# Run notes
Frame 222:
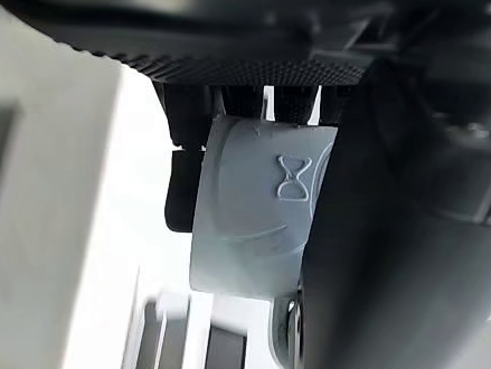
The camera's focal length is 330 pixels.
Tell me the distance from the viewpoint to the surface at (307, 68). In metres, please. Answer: About 0.066 metres
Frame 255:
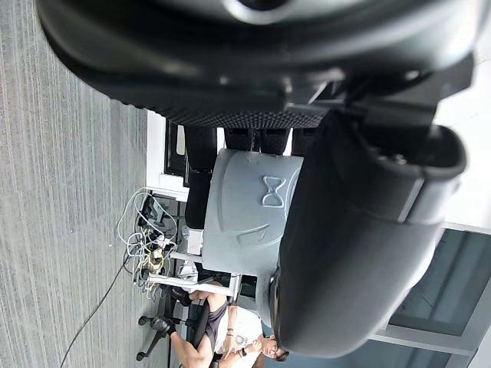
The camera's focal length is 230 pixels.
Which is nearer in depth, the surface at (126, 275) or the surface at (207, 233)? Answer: The surface at (207, 233)
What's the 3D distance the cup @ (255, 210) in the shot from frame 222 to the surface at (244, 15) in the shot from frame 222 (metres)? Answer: About 0.062 metres
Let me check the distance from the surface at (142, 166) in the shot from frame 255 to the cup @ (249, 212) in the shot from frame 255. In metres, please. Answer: About 1.559 metres
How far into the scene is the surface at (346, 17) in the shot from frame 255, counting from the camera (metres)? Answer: About 0.037 metres
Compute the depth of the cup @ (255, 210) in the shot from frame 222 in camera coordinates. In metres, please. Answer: About 0.100 metres
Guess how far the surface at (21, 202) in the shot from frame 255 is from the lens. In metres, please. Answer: About 0.787 metres
